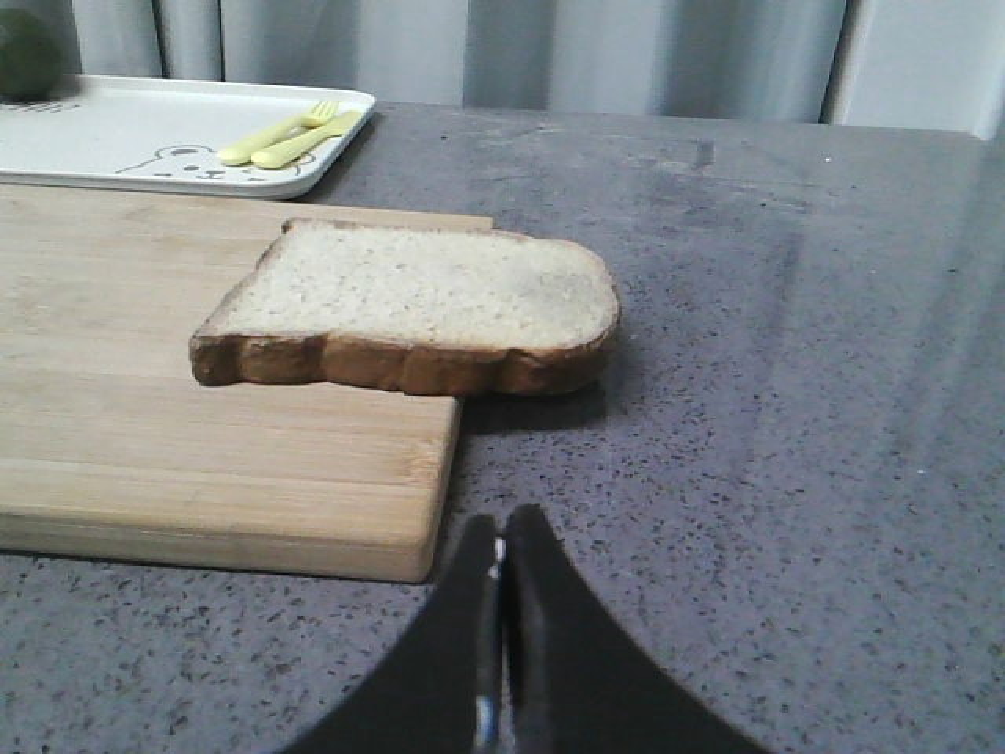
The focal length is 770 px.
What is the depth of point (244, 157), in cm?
49.6
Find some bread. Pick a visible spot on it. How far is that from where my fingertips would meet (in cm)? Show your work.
Where the fingertips would meet: at (517, 571), depth ≈ 11.7 cm
Bread: at (416, 307), depth ≈ 26.8 cm
Ahead = object depth - fingertip depth = 26.8 - 11.7 = 15.1 cm
Right of the fingertips ≈ -3.1 cm
Down from the fingertips ≈ -5.0 cm
Total distance = √(ahead² + right² + down²) = √(15.1² + (-3.1)² + (-5.0)²) = 16.2 cm
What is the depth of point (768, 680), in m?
0.180
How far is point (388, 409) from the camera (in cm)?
24.2
